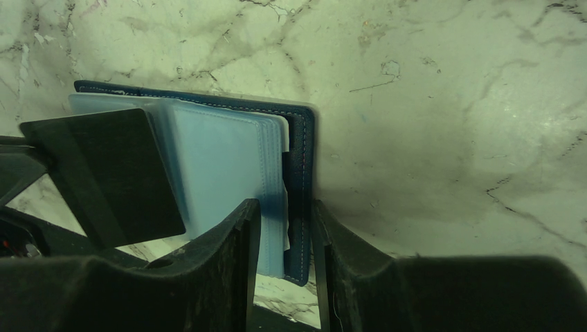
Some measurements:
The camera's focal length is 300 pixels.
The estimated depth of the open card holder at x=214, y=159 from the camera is 153 mm.
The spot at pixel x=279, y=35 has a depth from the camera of 121 mm.
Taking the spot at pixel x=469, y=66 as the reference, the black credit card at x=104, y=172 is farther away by 57 mm.
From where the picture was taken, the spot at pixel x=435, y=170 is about 118 mm away.
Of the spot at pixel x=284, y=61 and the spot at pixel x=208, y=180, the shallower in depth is the spot at pixel x=284, y=61.
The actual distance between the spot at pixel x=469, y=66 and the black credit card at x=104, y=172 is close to 172 mm.
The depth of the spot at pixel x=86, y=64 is 177 mm.
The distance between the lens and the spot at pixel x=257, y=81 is 134 mm.
